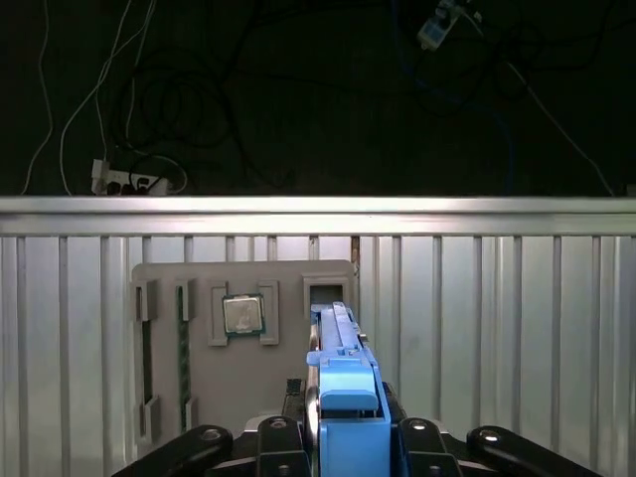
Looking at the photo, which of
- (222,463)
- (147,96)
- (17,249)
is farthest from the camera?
(147,96)

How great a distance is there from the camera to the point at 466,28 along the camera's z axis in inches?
47.68

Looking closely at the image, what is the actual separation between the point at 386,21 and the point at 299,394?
4.323ft

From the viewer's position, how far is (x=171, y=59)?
3.946 feet

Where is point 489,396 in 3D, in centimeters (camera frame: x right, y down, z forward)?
(16.9, 15.0, 38.4)

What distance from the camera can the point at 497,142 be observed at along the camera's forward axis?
1226 mm

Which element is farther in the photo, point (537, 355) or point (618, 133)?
point (618, 133)

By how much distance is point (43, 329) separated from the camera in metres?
0.37

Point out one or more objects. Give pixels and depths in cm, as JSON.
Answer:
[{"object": "disk", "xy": [343, 398], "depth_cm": 11.8}, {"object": "grey fixture", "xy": [239, 369], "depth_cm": 36.9}, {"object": "processor", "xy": [243, 314], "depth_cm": 35.7}]

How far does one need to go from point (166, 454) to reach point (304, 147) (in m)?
1.17

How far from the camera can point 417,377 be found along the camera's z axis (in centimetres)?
38.2

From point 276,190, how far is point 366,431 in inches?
44.43

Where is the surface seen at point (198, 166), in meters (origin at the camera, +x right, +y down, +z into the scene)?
(-0.369, -0.238, 1.208)

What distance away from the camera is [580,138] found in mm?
1233

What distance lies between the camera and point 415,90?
3.986ft

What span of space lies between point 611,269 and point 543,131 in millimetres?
1014

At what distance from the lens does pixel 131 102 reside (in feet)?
3.95

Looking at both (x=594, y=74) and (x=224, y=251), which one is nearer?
(x=224, y=251)
